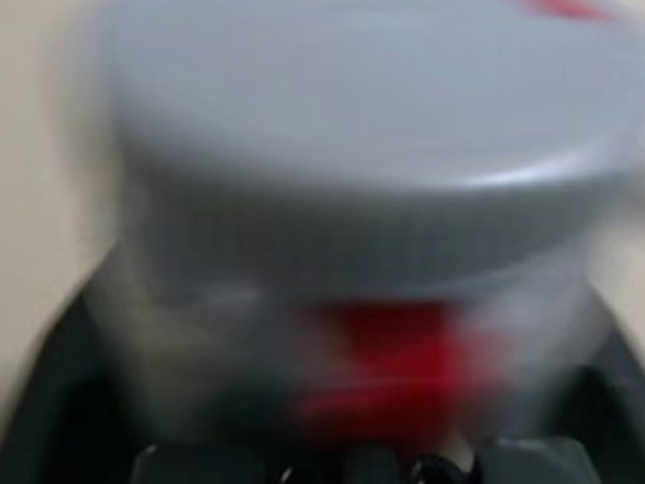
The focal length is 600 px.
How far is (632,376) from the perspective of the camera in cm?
8.5

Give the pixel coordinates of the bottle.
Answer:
(362, 175)

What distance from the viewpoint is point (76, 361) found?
83 mm

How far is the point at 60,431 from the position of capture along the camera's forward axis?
7.6cm

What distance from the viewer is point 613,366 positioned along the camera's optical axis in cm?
8.6

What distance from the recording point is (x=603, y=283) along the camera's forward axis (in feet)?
0.598

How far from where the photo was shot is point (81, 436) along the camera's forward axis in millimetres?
81

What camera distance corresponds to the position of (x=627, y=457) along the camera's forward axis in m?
0.079

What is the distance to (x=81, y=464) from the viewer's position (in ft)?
0.264

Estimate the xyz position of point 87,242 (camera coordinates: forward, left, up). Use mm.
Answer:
(179, 72, 0)
